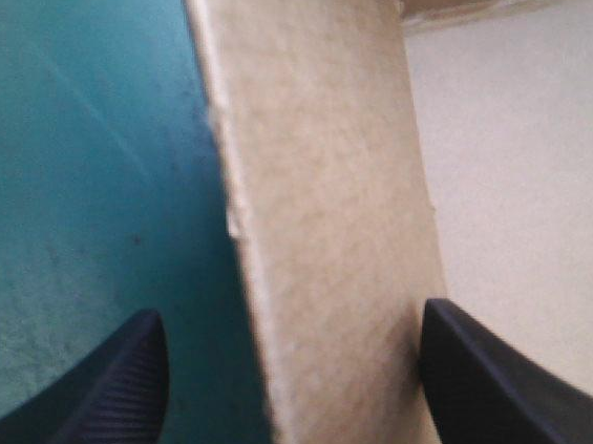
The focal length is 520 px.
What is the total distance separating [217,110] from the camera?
0.071 m

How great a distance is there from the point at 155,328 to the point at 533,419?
0.071m

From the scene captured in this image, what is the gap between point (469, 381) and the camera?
0.094 m

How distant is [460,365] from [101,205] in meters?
0.128

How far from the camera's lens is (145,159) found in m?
0.175

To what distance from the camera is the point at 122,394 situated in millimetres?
92

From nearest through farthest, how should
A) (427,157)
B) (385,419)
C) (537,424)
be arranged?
(537,424) < (385,419) < (427,157)

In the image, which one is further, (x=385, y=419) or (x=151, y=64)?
(x=151, y=64)

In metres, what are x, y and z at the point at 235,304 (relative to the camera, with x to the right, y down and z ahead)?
(-0.021, 0.029, 0.183)

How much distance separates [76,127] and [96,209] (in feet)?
0.092

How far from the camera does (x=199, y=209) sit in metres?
0.179

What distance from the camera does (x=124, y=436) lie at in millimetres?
93

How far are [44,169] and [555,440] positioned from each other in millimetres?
163

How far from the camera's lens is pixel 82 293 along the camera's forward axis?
0.178 metres

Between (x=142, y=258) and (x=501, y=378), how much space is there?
0.128 meters

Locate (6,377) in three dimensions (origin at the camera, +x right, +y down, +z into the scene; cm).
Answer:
(-9.8, 5.3, 17.8)

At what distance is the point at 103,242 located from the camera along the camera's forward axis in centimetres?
17.6

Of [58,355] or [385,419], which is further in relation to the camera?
[58,355]

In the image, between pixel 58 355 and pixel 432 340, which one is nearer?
pixel 432 340

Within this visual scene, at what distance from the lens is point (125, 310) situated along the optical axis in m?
0.179

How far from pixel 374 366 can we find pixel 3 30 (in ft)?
0.510

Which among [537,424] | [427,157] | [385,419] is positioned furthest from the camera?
[427,157]

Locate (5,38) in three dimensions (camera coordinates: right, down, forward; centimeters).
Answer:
(-9.4, -6.0, 16.7)
